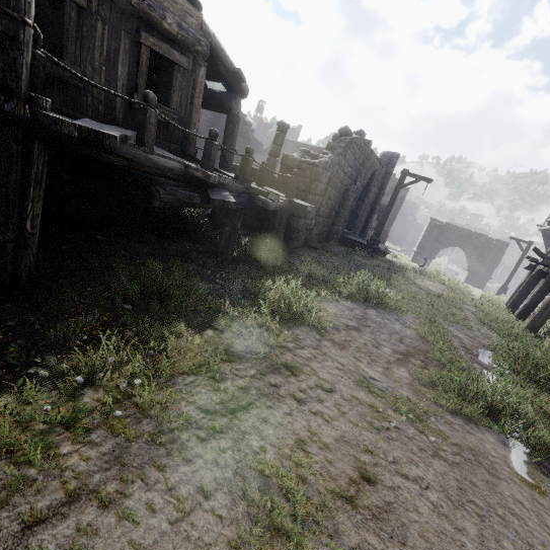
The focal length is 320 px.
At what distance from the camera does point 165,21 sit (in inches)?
268

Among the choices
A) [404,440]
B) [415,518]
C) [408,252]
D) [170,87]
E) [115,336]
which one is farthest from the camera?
[408,252]

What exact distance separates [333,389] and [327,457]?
111 cm

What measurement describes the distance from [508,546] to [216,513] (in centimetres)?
238

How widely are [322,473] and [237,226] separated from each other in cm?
608

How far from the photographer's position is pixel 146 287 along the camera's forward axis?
482 cm

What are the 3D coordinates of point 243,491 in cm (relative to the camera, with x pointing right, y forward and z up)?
(-23, 227, -157)

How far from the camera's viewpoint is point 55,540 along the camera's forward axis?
1594 mm

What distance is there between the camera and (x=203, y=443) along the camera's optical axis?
99.9 inches

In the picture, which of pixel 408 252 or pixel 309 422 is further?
pixel 408 252

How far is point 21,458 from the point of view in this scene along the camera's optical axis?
195 cm

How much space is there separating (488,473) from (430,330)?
14.5 feet

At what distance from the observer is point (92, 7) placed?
5.72 meters

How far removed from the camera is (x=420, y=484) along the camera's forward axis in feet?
9.55

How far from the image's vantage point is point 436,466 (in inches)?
126

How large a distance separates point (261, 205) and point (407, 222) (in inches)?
2928

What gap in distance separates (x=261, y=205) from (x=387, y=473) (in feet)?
19.3

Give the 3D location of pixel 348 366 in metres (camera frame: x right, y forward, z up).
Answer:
(1.04, 4.62, -1.31)

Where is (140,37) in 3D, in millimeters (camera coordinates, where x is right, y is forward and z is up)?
(-2660, 6450, 4637)

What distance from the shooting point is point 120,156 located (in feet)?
14.8

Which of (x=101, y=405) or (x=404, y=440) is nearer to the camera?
(x=101, y=405)

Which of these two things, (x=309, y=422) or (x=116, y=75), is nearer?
(x=309, y=422)

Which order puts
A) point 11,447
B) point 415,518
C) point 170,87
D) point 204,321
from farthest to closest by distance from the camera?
point 170,87 → point 204,321 → point 415,518 → point 11,447
